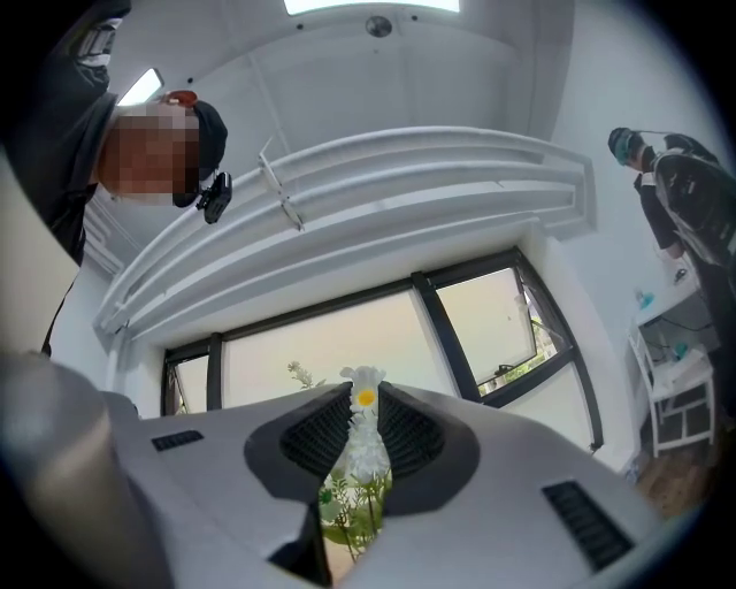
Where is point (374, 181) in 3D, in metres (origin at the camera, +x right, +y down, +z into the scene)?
(0.036, -0.558, 0.743)

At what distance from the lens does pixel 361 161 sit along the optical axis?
2.247 ft

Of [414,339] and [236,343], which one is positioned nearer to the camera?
[414,339]

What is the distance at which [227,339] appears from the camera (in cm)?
117.8

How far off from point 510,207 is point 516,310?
2.542 feet

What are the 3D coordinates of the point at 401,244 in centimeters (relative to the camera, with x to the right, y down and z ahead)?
(19.5, -29.3, 93.0)

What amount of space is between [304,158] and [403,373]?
117.9 centimetres

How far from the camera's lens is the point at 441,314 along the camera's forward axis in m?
0.979

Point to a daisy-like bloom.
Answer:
(365, 442)

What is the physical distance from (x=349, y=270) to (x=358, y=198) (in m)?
0.384

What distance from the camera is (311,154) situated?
579 mm

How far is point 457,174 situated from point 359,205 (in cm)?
56.8

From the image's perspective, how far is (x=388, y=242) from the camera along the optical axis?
951mm

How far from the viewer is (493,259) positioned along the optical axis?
3.641 ft

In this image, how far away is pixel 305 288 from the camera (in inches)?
38.52

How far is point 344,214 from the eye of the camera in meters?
0.927

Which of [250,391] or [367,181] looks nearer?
[367,181]

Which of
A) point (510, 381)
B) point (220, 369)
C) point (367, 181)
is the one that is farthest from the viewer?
point (220, 369)
